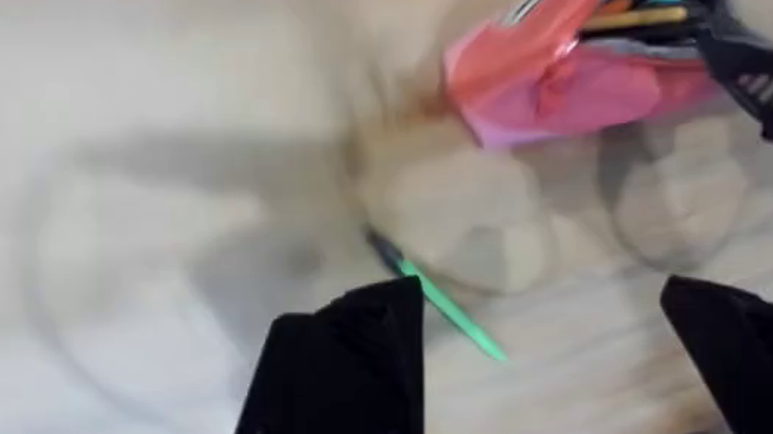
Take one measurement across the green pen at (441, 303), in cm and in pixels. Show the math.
Physical size ≈ 14.2 cm
Edge pixels: (367, 233), (501, 360)
Apparent size = sqrt((501 - 367)^2 + (360 - 233)^2) = 185 px
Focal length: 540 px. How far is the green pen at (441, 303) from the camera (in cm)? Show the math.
Distance from the camera = focal length * physical size / apparent size = 540 * 14.2 / 185 = 41.4 cm
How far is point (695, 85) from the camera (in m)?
0.365
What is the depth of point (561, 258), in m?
0.424
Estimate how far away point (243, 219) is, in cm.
34.6
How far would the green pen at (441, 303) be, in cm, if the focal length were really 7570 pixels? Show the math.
Distance from the camera = focal length * physical size / apparent size = 7570 * 14.2 / 185 = 581.0 cm
